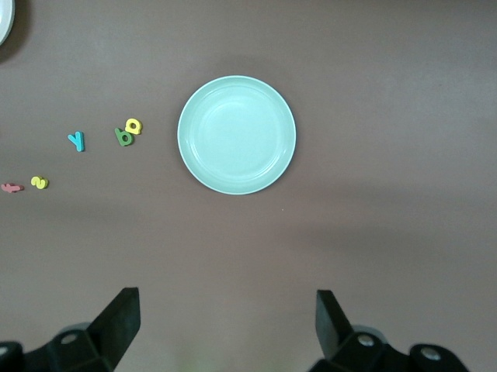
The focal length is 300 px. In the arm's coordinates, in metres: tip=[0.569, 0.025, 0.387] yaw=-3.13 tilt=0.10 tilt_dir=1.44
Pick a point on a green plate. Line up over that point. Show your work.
Green plate: pixel (237, 134)
Where the gripper would land: (245, 175)
Gap right in the picture ≈ -0.013 m
Gap up in the picture ≈ 0.072 m
Picture right, in the arm's axes = (cos(yaw), sin(yaw)) = (cos(-3.13), sin(-3.13)) = (-1.000, -0.012)
Picture up, in the arm's axes = (-sin(yaw), cos(yaw)) = (0.012, -1.000)
Move = gap right × picture right + gap up × picture up = -0.013 × (-1.000, -0.012) + 0.072 × (0.012, -1.000) = (0.014, -0.072) m
Goal = tip + move = (0.569, 0.025) + (0.014, -0.072) = (0.583, -0.047) m
Distance to move = √(0.014² + (-0.072)²) = 0.073 m
Lined up already (within 0.02 m)? 0.073 ≥ 0.02, so no
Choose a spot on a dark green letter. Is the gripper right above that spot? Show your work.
Dark green letter: pixel (123, 139)
Where the gripper would land: (245, 175)
Gap right in the picture ≈ -0.214 m
Gap up in the picture ≈ 0.066 m
Picture right, in the arm's axes = (cos(yaw), sin(yaw)) = (cos(-3.13), sin(-3.13)) = (-1.000, -0.012)
Picture up, in the arm's axes = (-sin(yaw), cos(yaw)) = (0.012, -1.000)
Move = gap right × picture right + gap up × picture up = -0.214 × (-1.000, -0.012) + 0.066 × (0.012, -1.000) = (0.215, -0.063) m
Goal = tip + move = (0.569, 0.025) + (0.215, -0.063) = (0.784, -0.038) m
Distance to move = √(0.215² + (-0.063)²) = 0.224 m
Lined up (within 0.02 m)? 0.224 ≥ 0.02, so no
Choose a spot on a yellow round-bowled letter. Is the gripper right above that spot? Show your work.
Yellow round-bowled letter: pixel (133, 126)
Where the gripper would land: (245, 175)
Gap right in the picture ≈ -0.195 m
Gap up in the picture ≈ 0.087 m
Picture right, in the arm's axes = (cos(yaw), sin(yaw)) = (cos(-3.13), sin(-3.13)) = (-1.000, -0.012)
Picture up, in the arm's axes = (-sin(yaw), cos(yaw)) = (0.012, -1.000)
Move = gap right × picture right + gap up × picture up = -0.195 × (-1.000, -0.012) + 0.087 × (0.012, -1.000) = (0.196, -0.085) m
Goal = tip + move = (0.569, 0.025) + (0.196, -0.085) = (0.765, -0.060) m
Distance to move = √(0.196² + (-0.085)²) = 0.214 m
Lined up (within 0.02 m)? 0.214 ≥ 0.02, so no
